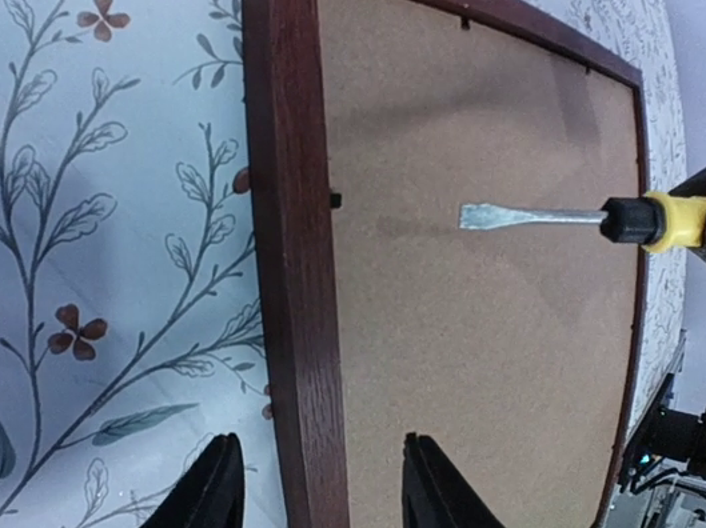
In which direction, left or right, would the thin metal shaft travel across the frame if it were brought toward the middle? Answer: left
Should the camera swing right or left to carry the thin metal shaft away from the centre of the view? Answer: left
